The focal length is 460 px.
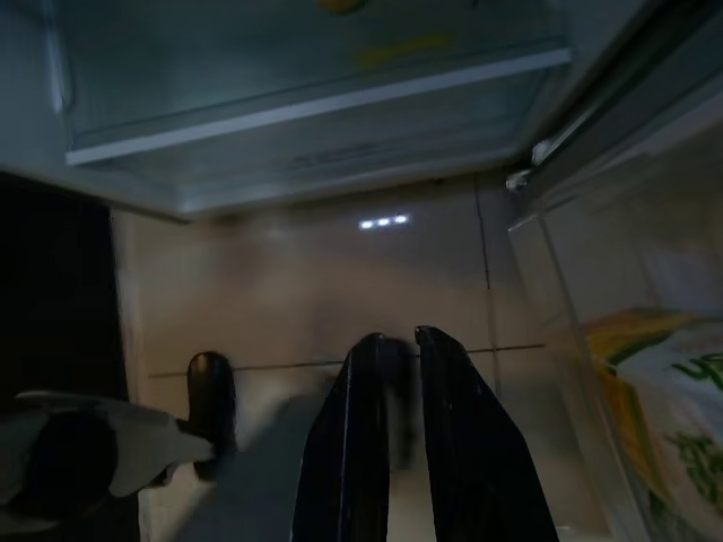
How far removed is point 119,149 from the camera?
38.2 cm

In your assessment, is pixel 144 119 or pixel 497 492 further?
pixel 144 119

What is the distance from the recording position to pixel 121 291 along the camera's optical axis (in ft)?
2.24

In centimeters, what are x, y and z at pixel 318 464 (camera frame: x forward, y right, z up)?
(7.0, -0.7, -3.1)

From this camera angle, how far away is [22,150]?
1.151 feet

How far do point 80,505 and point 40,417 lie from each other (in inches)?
3.18

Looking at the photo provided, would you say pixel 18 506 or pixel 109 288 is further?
pixel 109 288

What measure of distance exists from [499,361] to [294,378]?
0.29 meters

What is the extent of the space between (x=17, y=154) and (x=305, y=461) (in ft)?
1.29

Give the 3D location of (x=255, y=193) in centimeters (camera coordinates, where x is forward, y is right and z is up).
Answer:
(58.8, -13.8, 9.1)

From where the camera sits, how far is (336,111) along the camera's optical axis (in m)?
0.37

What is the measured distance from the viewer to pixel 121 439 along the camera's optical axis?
1.385 ft

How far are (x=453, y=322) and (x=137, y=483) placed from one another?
1.347ft

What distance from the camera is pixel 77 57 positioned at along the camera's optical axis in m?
0.41

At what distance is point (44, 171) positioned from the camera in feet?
1.22

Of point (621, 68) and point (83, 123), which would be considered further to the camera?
point (83, 123)

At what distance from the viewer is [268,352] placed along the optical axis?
0.66 m
